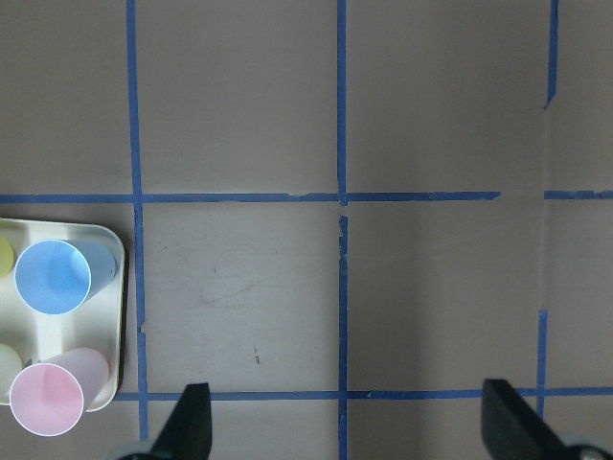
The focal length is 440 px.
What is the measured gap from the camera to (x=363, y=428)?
544 mm

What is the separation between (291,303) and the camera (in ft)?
1.74

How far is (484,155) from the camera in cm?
51.8

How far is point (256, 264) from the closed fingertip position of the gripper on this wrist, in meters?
0.37

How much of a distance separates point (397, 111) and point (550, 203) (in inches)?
8.29

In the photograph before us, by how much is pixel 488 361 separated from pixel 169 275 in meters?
0.40

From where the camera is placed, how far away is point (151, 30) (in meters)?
0.50

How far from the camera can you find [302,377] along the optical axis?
53.8 cm

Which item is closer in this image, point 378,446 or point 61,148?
point 61,148

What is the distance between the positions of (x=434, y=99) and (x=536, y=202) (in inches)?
6.77

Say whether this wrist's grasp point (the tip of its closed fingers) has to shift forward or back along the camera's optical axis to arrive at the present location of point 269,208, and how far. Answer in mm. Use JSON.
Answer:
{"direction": "forward", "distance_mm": 360}

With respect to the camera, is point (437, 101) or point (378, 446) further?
point (378, 446)

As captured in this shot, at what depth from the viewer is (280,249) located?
0.53 metres

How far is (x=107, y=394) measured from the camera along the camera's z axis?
1.728ft

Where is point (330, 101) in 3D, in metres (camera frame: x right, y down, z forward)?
(0.025, -0.150, 0.511)

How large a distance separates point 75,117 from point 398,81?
0.37 m

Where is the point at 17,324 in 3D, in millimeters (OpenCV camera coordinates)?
(-346, 110, 526)

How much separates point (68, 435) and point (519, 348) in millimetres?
559

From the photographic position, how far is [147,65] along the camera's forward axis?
0.51m

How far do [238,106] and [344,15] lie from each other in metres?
0.16

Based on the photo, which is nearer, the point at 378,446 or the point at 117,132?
the point at 117,132

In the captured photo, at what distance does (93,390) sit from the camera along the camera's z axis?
1.553 feet

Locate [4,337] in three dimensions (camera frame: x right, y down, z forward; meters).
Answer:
(-0.363, 0.126, 0.527)

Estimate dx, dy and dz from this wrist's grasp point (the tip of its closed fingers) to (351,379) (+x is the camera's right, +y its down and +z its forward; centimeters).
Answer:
(3.8, 12.1, 37.8)

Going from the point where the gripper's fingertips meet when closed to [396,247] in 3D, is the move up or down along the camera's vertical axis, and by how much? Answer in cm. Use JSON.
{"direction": "up", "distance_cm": 3.9}
